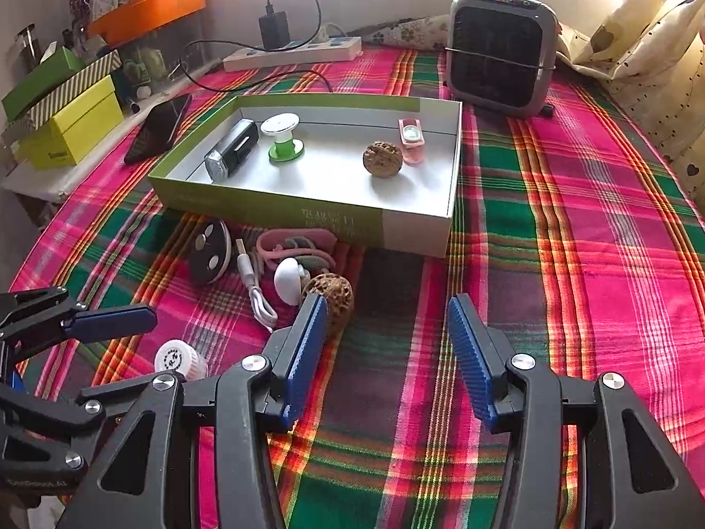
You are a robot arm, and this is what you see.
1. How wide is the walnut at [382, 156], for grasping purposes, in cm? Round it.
3
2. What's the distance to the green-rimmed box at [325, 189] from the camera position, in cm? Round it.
24
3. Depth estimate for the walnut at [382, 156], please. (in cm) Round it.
23
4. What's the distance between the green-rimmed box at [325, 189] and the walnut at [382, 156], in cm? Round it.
5
